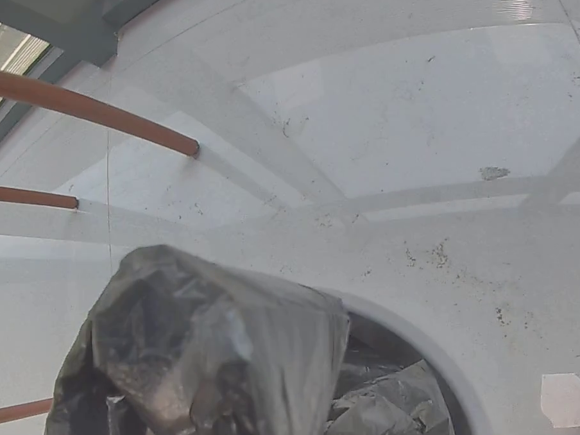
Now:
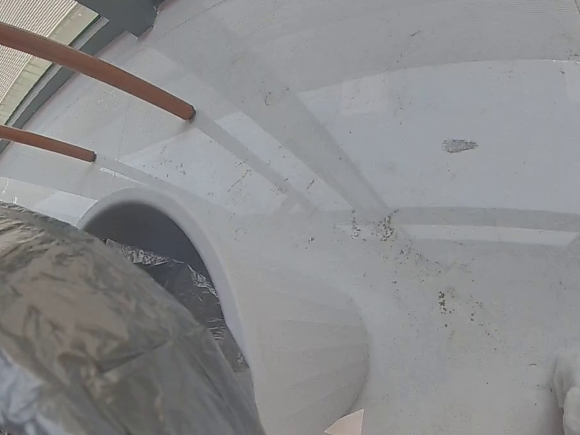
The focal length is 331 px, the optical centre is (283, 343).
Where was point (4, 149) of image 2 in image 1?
out of view
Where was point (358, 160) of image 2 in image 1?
[402, 192]
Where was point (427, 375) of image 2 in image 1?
[494, 380]
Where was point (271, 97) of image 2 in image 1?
[290, 128]
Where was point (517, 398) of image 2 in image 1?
[568, 384]
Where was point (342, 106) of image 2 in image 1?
[373, 137]
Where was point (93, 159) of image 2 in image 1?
[76, 205]
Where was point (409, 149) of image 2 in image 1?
[450, 179]
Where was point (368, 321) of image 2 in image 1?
[435, 341]
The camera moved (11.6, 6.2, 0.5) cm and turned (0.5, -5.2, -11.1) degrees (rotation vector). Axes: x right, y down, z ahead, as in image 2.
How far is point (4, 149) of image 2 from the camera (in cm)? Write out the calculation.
Same point in image 1: out of view, so can't triangulate
Estimated depth: about 120.3 cm
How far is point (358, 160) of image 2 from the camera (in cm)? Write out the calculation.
Same point in image 1: (402, 192)
Lens distortion: too large to triangulate
Estimated depth: about 33.3 cm
